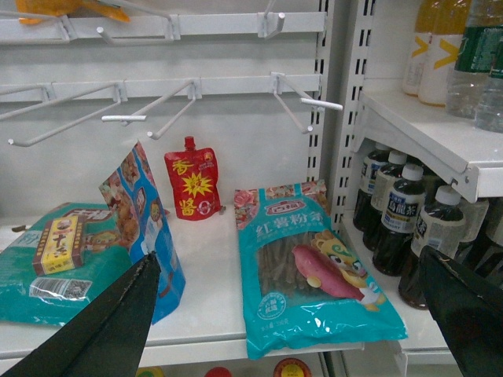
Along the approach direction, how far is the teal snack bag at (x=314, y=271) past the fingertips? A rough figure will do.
about 26cm
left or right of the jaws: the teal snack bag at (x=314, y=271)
right
